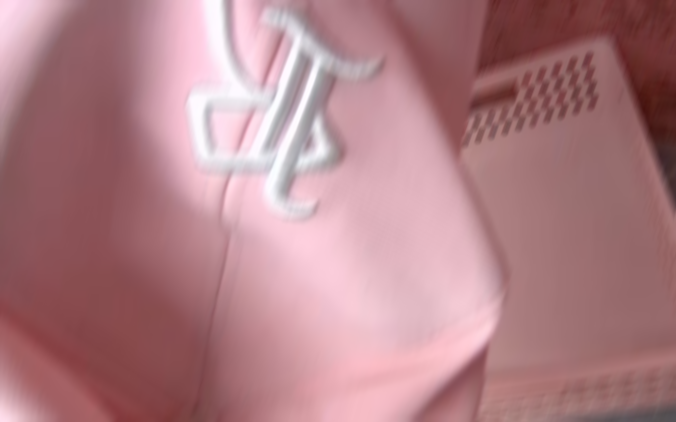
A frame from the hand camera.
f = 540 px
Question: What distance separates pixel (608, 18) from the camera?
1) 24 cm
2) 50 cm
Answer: 2

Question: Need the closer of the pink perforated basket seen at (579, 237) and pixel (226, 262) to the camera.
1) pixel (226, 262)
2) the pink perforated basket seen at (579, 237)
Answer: 1

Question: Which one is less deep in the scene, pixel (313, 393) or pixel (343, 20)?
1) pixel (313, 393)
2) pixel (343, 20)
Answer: 2

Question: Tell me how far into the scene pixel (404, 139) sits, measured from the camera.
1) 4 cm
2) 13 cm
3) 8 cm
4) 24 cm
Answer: 2

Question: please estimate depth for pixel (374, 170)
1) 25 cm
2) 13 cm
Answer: 2

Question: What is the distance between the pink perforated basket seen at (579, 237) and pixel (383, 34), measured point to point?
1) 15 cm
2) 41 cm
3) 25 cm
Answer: 2

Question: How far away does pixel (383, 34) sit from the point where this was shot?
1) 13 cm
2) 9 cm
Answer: 1

